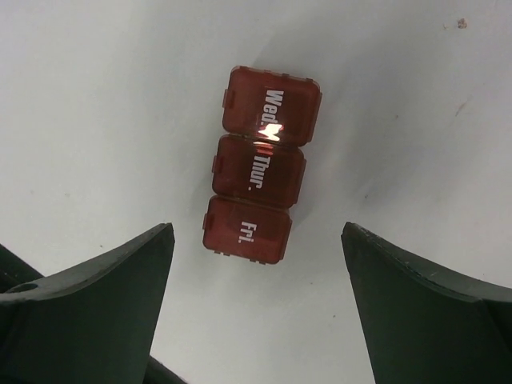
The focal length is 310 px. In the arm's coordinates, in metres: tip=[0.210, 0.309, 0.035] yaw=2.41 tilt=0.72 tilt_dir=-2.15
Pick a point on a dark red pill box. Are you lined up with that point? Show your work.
Dark red pill box: at (257, 171)
Going straight down, the gripper lands at: (257, 229)
Error right in the picture ≈ 0.002 m
Error up in the picture ≈ 0.028 m
Picture right, in the arm's axes = (cos(yaw), sin(yaw)) = (cos(2.41), sin(2.41)) = (-0.744, 0.668)
Picture up, in the arm's axes = (-sin(yaw), cos(yaw)) = (-0.668, -0.744)
Move = error right · picture right + error up · picture up = 0.002 · (-0.744, 0.668) + 0.028 · (-0.668, -0.744) = (-0.020, -0.019) m
New position = tip + move = (0.210, 0.309) + (-0.020, -0.019) = (0.190, 0.290) m
Distance to move = √((-0.020)² + (-0.019)²) = 0.028 m
Lined up (within 0.02 m)? 0.028 ≥ 0.02, so no
